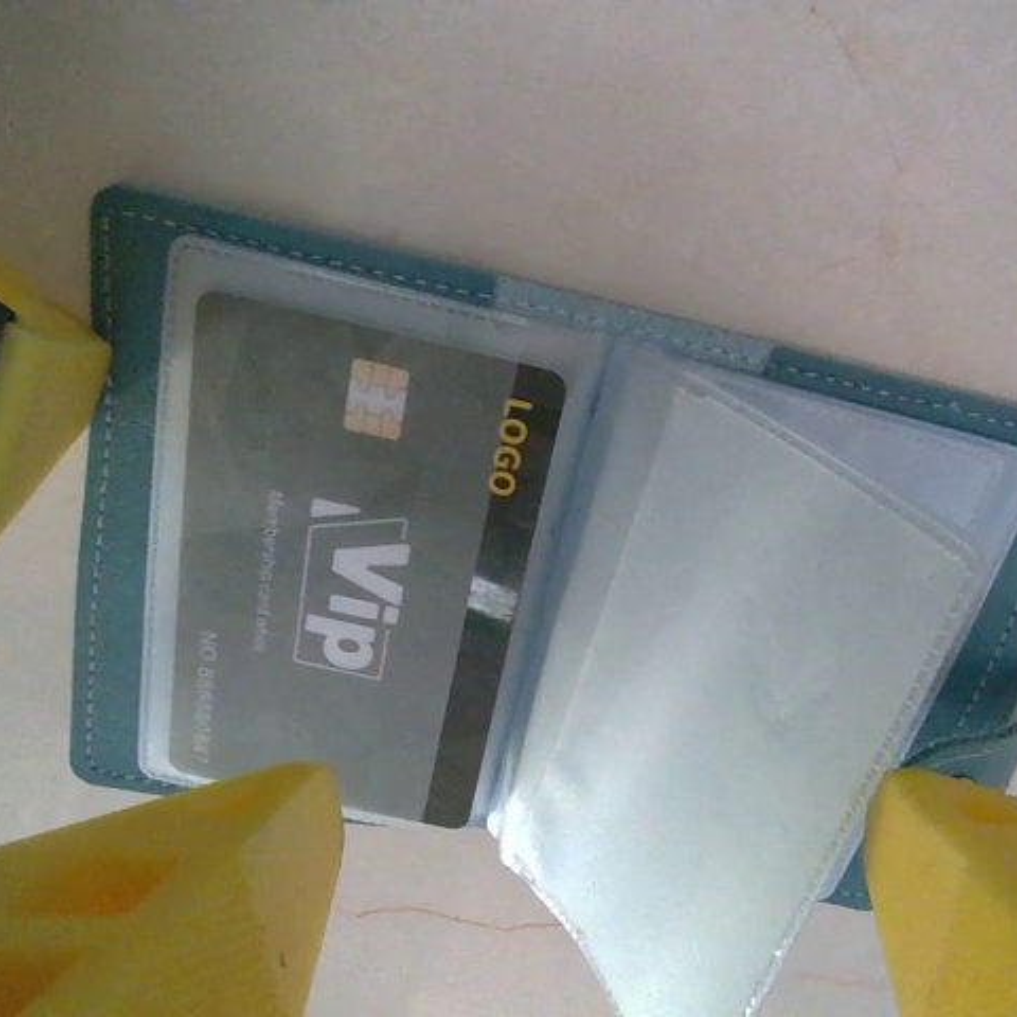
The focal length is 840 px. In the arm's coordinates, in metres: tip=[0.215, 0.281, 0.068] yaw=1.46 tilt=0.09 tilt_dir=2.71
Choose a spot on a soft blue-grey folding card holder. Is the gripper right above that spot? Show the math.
Soft blue-grey folding card holder: at (121, 636)
Going straight down, the gripper lands at: (597, 612)
Offset right in the picture ≈ -0.083 m
Offset up in the picture ≈ -0.009 m
Picture right, in the arm's axes = (cos(yaw), sin(yaw)) = (cos(1.46), sin(1.46)) = (0.111, 0.994)
Picture up, in the arm's axes = (-sin(yaw), cos(yaw)) = (-0.994, 0.111)
Move = offset right * picture right + offset up * picture up = -0.083 * (0.111, 0.994) + (-0.009) * (-0.994, 0.111) = (0.000, -0.084) m
Goal = tip + move = (0.215, 0.281) + (0.000, -0.084) = (0.215, 0.197) m
Distance to move = sqrt(0.000^2 + (-0.084)^2) = 0.084 m
Lined up (within 0.02 m)? 0.084 >= 0.02, so no
